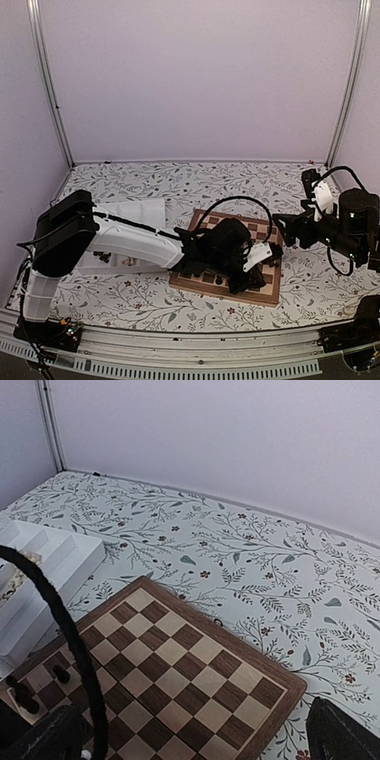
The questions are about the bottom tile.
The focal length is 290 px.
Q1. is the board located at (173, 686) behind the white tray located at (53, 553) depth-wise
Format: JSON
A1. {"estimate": false}

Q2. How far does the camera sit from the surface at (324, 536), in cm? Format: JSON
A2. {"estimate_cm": 55.4}

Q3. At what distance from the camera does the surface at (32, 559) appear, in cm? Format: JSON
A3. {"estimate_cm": 50.2}

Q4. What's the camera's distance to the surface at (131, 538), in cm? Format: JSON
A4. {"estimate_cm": 56.0}

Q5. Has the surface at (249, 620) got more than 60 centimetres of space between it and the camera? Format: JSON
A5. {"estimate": false}

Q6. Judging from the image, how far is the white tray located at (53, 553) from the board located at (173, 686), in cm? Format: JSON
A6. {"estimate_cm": 32.8}

